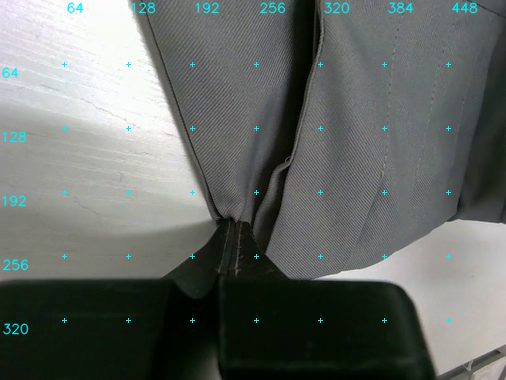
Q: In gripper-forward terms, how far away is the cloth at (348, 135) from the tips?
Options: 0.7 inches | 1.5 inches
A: 1.5 inches
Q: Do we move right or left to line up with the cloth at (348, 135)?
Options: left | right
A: right
